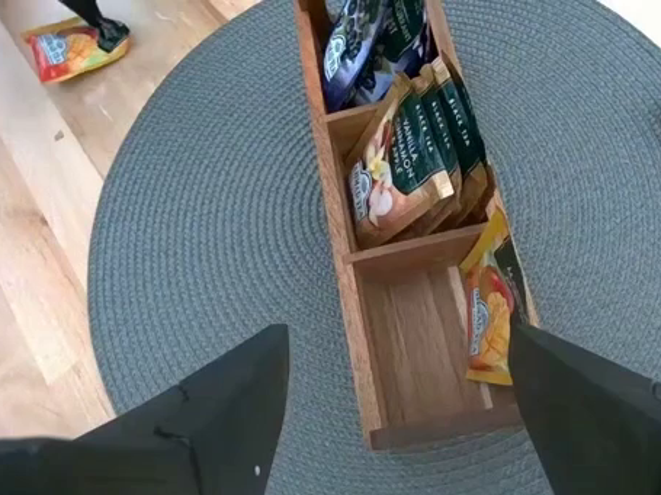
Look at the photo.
Question: Seen from the wrist camera, if the gripper carried a box over to the orange tea packet seen at x=490, y=267, which way would the gripper move, right or left?
Answer: right

Question: Should the camera pan left to bring the orange tea packet seen at x=490, y=267 to the centre of the shot?
Answer: no

